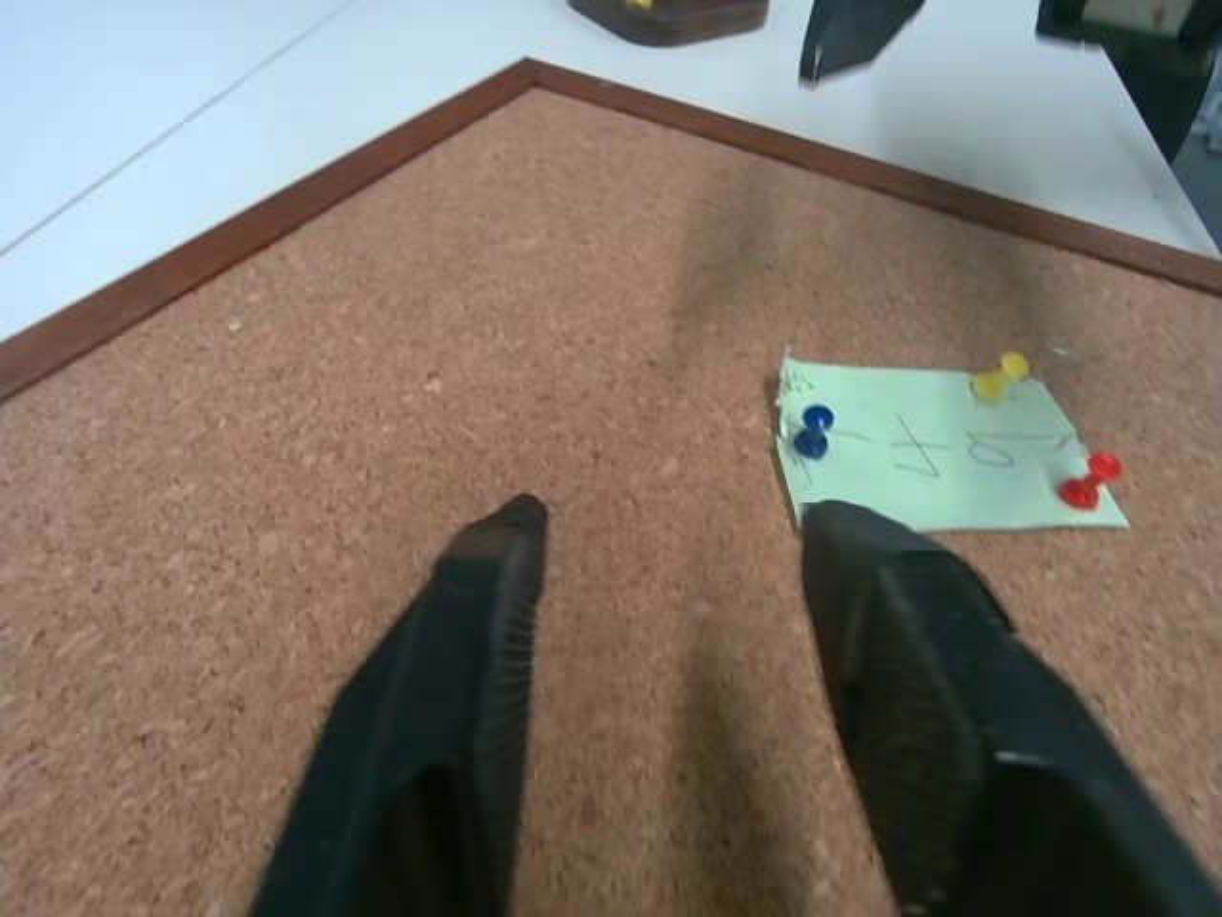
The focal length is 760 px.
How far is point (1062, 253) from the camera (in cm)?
24.2
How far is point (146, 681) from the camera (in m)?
0.131
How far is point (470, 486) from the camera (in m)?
0.164
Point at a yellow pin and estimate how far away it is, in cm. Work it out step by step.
Position in the image: (997, 381)
Endpoints: (978, 396), (1024, 356)
Apparent size = sqrt((1024 - 978)^2 + (396 - 356)^2) = 61 px
Real size: about 1.4 cm
Distance from the camera = focal length * real size / apparent size = 760 * 1.4 / 61 = 17.4 cm
